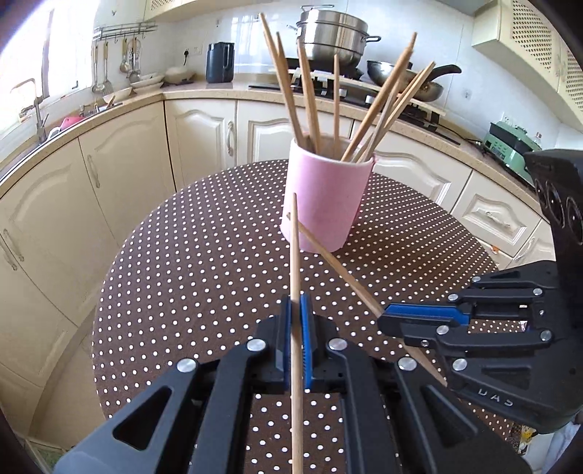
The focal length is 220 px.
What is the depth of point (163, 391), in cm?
5.0
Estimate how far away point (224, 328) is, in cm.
17.4
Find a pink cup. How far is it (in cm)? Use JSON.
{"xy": [328, 188], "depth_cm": 18.7}
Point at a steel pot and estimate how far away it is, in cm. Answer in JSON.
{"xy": [430, 91], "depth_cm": 53.0}
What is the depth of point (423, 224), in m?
0.318
